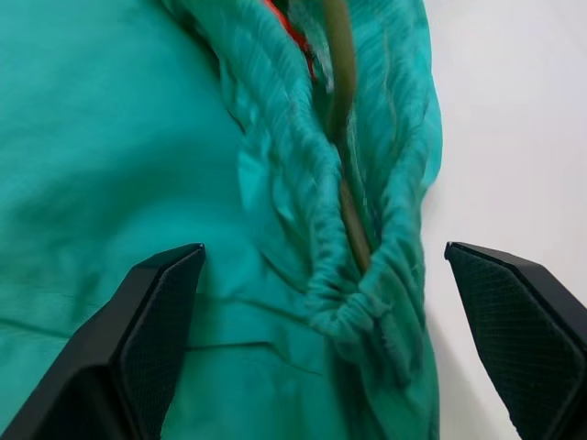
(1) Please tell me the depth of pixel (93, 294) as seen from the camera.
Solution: 9.4 centimetres.
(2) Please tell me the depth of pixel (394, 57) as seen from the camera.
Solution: 9.7 centimetres.
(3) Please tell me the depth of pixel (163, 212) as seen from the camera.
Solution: 10.8 centimetres.
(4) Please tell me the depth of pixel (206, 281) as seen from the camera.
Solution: 10.6 centimetres.
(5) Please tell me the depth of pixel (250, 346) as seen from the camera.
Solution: 10.1 centimetres.
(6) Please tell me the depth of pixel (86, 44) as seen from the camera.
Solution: 11.3 centimetres.
